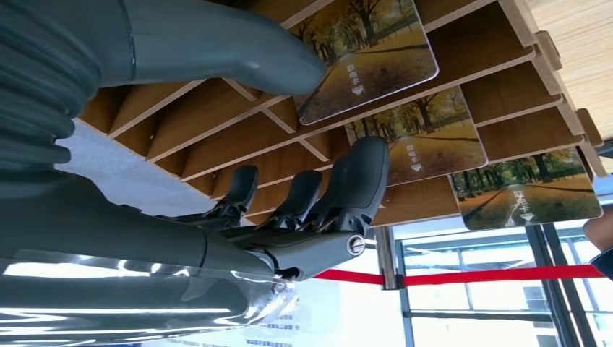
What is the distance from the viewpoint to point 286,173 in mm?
205

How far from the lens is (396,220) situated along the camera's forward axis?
20.2cm
